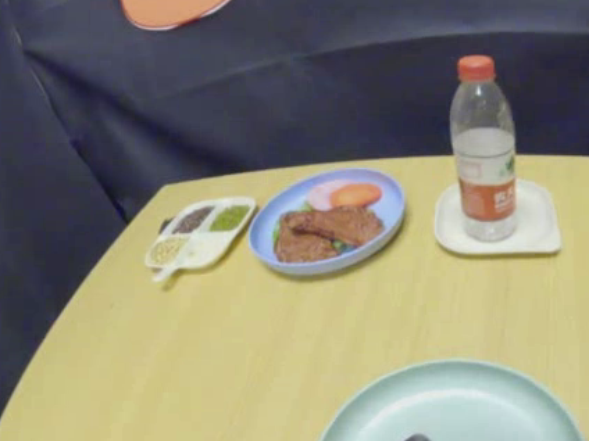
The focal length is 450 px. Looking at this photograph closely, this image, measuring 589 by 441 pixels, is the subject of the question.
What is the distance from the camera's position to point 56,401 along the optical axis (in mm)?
472

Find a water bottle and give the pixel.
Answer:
(484, 150)

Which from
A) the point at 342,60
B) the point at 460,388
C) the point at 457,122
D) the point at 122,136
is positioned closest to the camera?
the point at 460,388

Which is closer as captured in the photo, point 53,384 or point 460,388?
point 460,388

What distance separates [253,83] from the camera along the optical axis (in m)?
0.804

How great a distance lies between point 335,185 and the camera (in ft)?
2.086

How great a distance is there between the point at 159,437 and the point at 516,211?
18.07 inches

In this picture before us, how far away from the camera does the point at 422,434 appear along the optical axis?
0.285 m

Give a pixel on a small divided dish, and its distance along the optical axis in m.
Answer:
[199,233], 0.642 m

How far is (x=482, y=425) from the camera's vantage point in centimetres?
27.5

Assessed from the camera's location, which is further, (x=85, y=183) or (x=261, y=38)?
(x=85, y=183)

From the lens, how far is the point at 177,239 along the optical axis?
25.57 inches

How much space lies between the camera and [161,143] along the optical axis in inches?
37.82

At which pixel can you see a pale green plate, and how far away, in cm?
(513, 434), 25.8 cm

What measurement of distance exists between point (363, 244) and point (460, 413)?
247mm

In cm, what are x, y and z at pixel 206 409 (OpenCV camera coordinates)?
(-9.3, 19.6, 38.5)

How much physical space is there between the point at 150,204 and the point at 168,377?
1.695ft

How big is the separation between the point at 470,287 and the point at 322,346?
16.0 cm

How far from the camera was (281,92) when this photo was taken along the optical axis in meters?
0.796

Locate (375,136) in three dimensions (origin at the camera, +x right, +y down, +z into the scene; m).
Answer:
(0.136, -0.176, 0.787)
